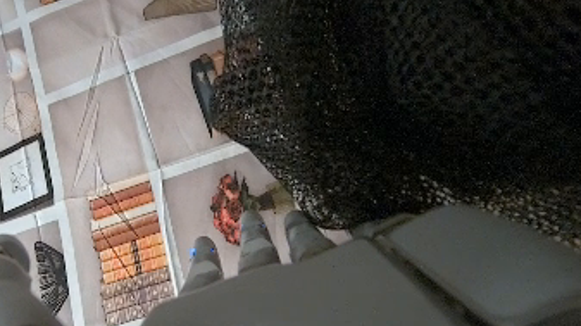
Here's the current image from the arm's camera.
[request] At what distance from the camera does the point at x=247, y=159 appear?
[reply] 55.5 cm.
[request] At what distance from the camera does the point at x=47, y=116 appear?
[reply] 54.6 cm.
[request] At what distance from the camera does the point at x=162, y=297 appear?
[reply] 50.9 cm.
